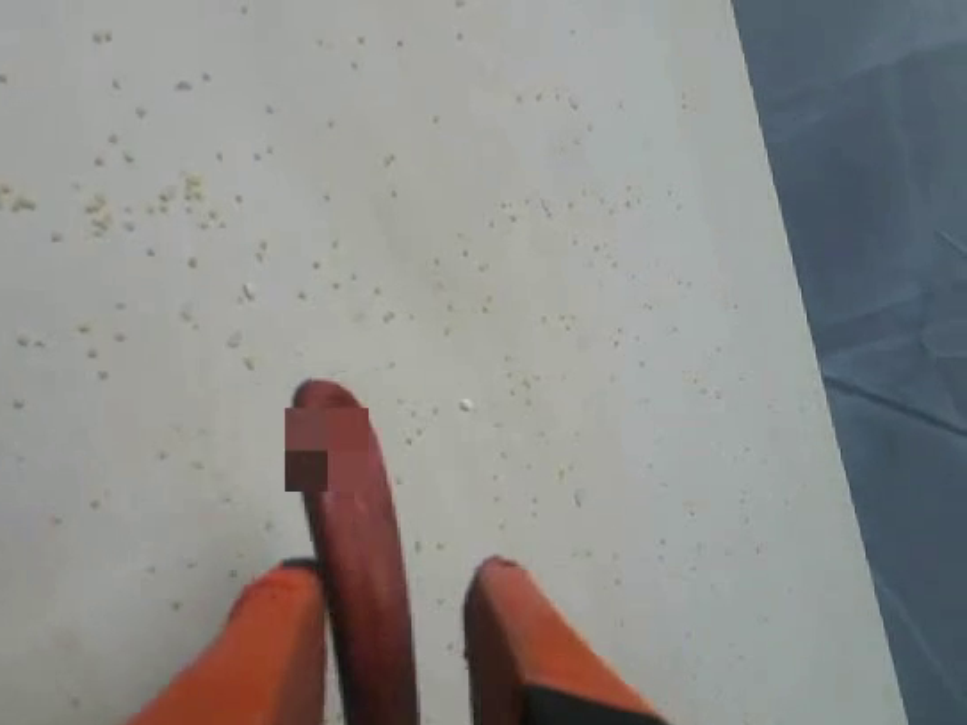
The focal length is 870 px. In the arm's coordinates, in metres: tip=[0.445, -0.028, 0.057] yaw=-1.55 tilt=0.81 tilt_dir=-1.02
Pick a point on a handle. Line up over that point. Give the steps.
Handle: pixel (371, 661)
Spot straight below the gripper: (379, 614)
Offset right in the image ≈ -0.001 m
Offset up in the image ≈ -0.007 m
Image right, in the arm's axes = (cos(yaw), sin(yaw)) = (cos(-1.55), sin(-1.55)) = (0.021, -1.000)
Image up, in the arm's axes = (-sin(yaw), cos(yaw)) = (1.000, 0.021)
Move = offset right * image right + offset up * image up = -0.001 * (0.021, -1.000) + (-0.007) * (1.000, 0.021) = (-0.007, 0.001) m
Goal = tip + move = (0.445, -0.028) + (-0.007, 0.001) = (0.438, -0.027) m
Length of the move = sqrt((-0.007)^2 + 0.001^2) = 0.007 m
Lined up to begin with (within 0.02 m)? 0.007 < 0.02, so yes
